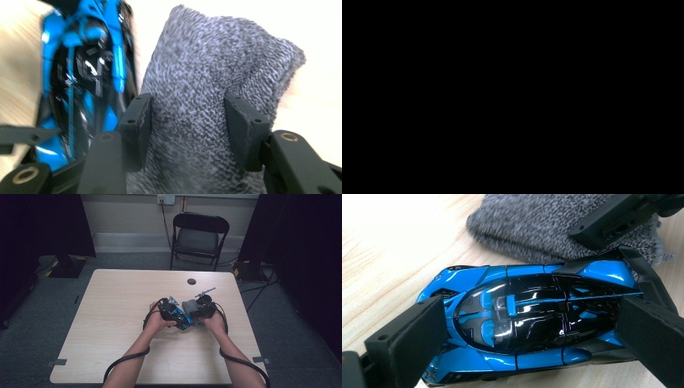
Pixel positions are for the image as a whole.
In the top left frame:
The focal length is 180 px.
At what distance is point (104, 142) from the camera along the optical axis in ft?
0.20

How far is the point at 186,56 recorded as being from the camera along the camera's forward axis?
9.5cm

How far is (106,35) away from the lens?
0.12 m

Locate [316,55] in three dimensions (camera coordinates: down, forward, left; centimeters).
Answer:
(-3.3, 13.5, -11.3)

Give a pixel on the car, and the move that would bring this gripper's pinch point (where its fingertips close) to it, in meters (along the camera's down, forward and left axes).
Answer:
(81, 60), offset (-0.032, 0.003, 0.068)

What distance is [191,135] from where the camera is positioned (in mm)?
90

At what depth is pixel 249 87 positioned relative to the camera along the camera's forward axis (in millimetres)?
96

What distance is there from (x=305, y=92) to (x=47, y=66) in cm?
18.7

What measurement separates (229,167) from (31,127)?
100mm

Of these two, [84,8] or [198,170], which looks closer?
[198,170]

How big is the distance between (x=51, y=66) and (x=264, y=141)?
13.7cm

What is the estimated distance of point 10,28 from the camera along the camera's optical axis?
16.6cm

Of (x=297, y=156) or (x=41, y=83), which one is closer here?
(x=297, y=156)

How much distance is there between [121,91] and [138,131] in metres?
0.05

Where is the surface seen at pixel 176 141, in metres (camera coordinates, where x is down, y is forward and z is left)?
(0.023, 0.091, -0.003)

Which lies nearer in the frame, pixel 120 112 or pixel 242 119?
pixel 242 119

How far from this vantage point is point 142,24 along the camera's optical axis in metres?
0.15

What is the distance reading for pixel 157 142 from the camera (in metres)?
0.09
